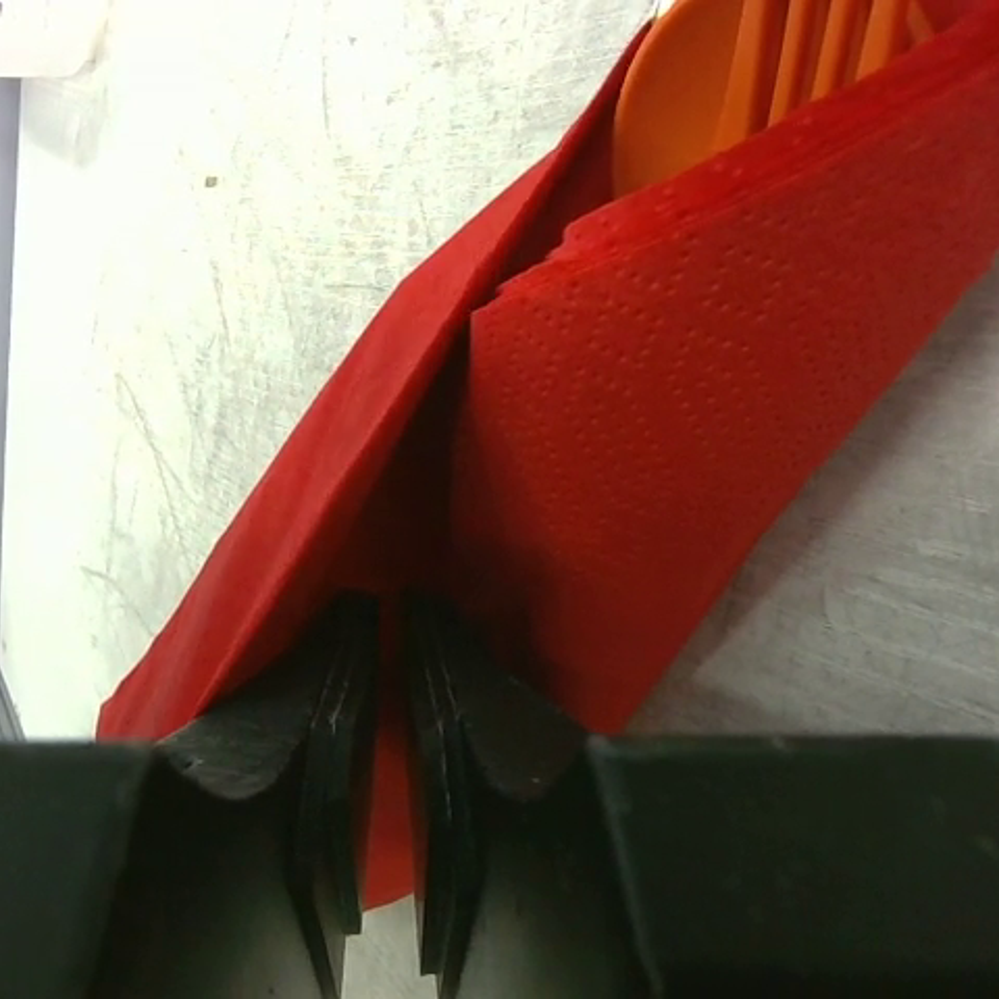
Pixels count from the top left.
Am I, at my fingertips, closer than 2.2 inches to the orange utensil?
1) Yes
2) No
2
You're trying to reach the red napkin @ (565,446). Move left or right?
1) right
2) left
1
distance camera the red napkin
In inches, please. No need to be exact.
4 inches
